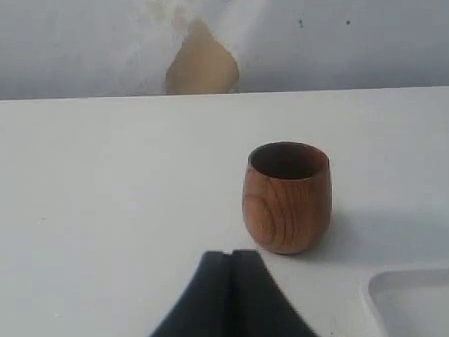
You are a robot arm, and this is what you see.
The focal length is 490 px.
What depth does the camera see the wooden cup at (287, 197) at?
Roughly 14.6 inches.
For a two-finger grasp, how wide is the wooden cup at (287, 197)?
Roughly 2.8 inches.
